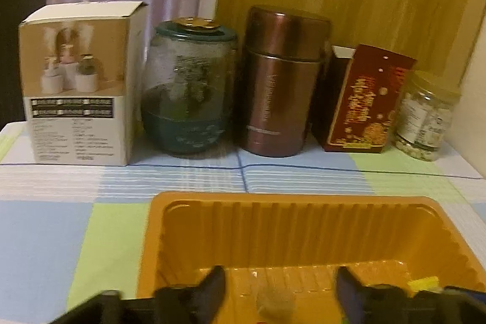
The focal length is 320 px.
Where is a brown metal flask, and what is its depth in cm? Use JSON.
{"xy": [280, 81], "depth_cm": 37.7}
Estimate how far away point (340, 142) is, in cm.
46.5
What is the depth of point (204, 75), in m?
0.336
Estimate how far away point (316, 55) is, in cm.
37.2
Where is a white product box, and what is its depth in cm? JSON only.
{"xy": [79, 85], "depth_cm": 27.3}
